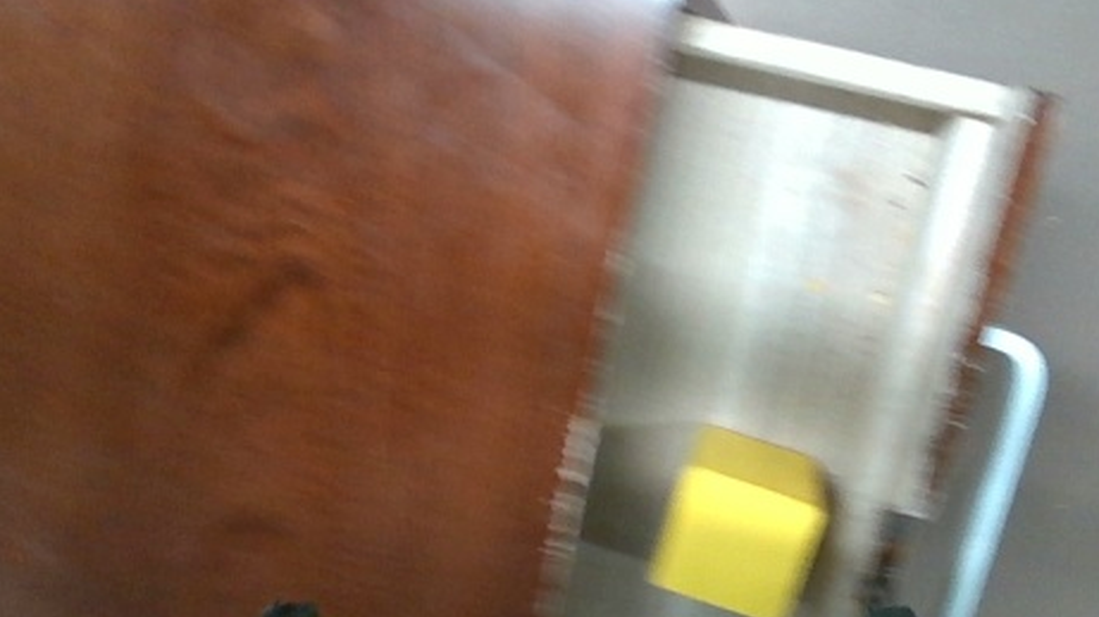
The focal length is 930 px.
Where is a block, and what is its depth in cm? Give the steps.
Position in the image: (747, 515)
Opposite edges: (717, 606), (771, 443)
Size in pixels = √((771 − 717)² + (606 − 443)²) = 172 px
Actual size ≈ 6.6 cm
Distance from the camera = focal length × actual size / size in pixels = 930 × 6.6 / 172 = 35.7 cm
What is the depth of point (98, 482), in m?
0.318
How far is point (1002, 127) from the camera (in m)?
0.297
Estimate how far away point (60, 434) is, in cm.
31.7
